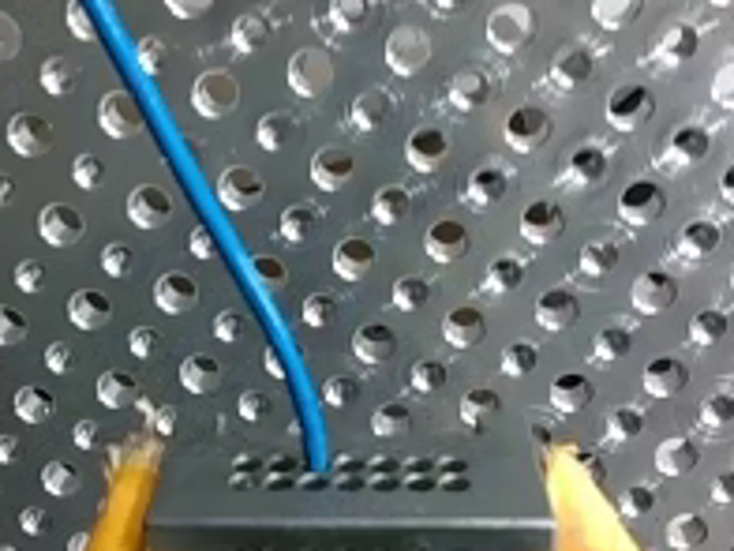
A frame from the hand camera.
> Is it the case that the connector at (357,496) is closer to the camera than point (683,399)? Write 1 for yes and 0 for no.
1
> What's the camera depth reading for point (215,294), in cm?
~24.4 cm
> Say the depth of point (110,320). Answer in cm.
~24.8 cm
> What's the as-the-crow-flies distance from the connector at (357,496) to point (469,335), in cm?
~14.0 cm
